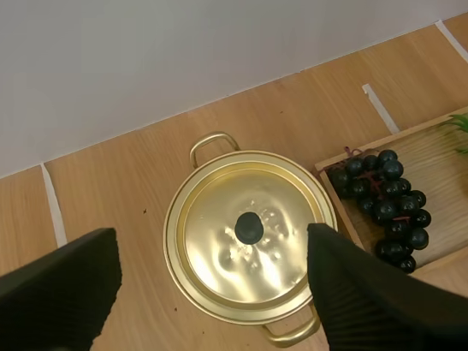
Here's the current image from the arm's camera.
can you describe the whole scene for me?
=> a wooden surface with a few strips of whitish tape on it runs along a plain pale wall. a shiny lidded pot with two handles sits in the middle, and to its right is a wooden tray with dark grapes and a bit of something green. dark, blurry gripper fingers poke in from the bottom of the view.
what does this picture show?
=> a gold pot with a lid sits on a wooden surface beside a wooden tray holding a bunch of dark grapes.
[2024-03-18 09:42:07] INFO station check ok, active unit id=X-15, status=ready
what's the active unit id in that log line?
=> it's X-15
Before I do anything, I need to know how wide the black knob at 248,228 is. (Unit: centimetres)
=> 2.7 cm
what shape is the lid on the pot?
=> it's round.
